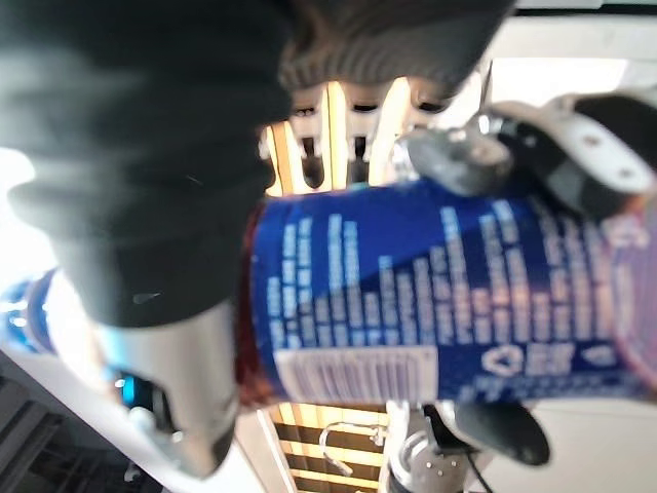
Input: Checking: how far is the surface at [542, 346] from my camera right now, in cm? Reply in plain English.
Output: 7.7 centimeters or so.
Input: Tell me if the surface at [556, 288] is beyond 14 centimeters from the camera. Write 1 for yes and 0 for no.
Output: 0
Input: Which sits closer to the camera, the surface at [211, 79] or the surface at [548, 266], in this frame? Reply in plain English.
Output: The surface at [211, 79], it seems.
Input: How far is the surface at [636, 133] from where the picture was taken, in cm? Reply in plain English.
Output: 7.1 centimeters from the camera.
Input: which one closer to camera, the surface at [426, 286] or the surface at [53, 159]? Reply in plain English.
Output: Going with the surface at [53, 159].
